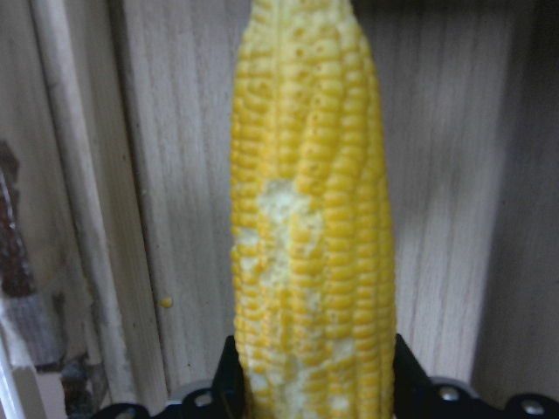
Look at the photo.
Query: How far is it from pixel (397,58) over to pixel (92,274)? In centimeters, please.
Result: 13.7
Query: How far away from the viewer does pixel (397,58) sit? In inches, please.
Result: 6.2
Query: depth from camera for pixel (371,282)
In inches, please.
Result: 4.4
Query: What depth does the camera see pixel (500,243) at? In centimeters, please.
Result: 18.6
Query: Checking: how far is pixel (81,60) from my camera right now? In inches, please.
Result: 4.8
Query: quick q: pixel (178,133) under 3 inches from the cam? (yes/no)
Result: No.
